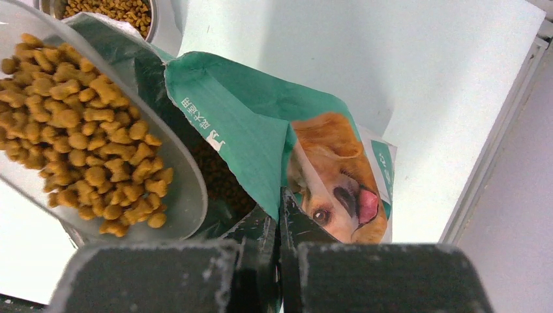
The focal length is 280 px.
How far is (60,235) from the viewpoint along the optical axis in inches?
15.93

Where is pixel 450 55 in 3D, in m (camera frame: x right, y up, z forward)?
(0.270, 0.159, 0.437)

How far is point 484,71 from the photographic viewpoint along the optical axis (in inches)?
17.65

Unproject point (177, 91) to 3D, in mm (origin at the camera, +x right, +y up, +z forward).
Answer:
(-43, 27, 117)

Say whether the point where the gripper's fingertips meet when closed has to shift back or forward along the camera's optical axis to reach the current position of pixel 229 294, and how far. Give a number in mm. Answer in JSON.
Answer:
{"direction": "back", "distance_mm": 116}

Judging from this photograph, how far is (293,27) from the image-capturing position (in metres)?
0.402

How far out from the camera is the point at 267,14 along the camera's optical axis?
395 millimetres

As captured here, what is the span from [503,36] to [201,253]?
1.930 feet

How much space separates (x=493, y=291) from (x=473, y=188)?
6.62 inches

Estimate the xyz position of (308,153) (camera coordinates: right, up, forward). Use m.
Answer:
(0.017, 0.002, 0.165)

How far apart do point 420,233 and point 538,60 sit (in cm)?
35.6

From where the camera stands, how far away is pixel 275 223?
94 millimetres

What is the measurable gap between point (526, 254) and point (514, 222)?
5.3 centimetres

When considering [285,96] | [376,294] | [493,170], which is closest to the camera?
[376,294]

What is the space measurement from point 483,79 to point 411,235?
0.281 m

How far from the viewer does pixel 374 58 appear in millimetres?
423

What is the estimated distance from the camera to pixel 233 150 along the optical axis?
113 mm

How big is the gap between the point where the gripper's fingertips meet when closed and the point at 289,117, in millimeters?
46

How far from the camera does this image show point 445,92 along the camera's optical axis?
44.5 centimetres

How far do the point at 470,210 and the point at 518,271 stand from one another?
0.378 feet

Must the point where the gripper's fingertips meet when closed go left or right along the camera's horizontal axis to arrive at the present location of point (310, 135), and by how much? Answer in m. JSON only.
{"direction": "right", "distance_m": 0.019}

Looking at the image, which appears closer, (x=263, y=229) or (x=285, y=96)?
(x=263, y=229)

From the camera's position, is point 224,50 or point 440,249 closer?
point 440,249

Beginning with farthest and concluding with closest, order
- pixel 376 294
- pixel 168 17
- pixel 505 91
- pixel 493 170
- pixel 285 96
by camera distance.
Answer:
pixel 493 170
pixel 505 91
pixel 168 17
pixel 285 96
pixel 376 294

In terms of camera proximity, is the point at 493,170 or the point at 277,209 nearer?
the point at 277,209

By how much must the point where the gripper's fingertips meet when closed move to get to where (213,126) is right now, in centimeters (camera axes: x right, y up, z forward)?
(-2.6, 3.0, -3.5)

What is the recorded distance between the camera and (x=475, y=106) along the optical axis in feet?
1.494
